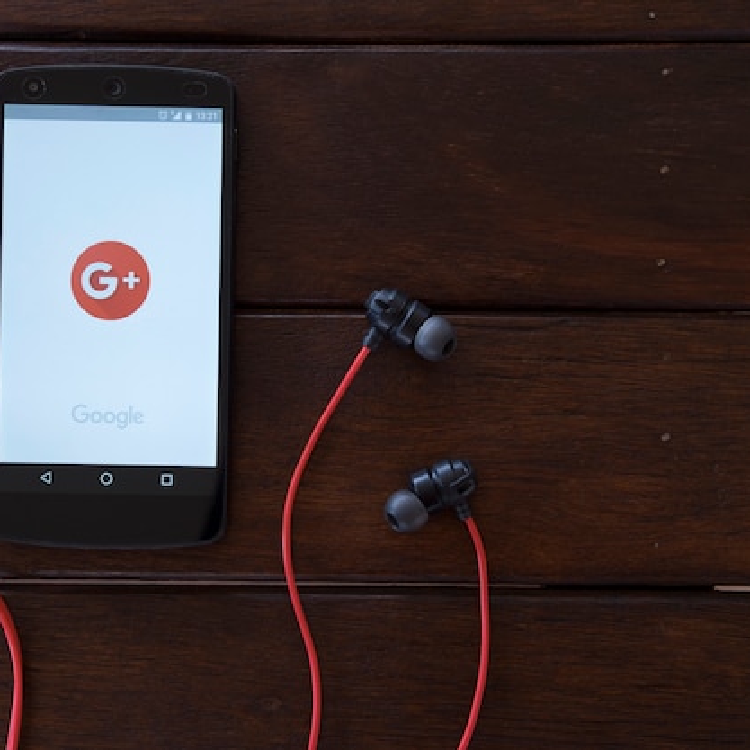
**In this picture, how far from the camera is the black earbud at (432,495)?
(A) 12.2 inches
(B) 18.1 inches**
B

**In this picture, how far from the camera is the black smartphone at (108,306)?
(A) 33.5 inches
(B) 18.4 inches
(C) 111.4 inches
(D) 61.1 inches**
B

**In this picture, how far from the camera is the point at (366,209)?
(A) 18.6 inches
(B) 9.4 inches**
A

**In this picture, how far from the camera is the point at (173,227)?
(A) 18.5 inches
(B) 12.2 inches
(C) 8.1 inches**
A

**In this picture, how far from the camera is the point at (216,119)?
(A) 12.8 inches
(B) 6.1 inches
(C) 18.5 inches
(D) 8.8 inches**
C

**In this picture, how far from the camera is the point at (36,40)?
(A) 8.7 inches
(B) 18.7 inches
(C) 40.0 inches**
B

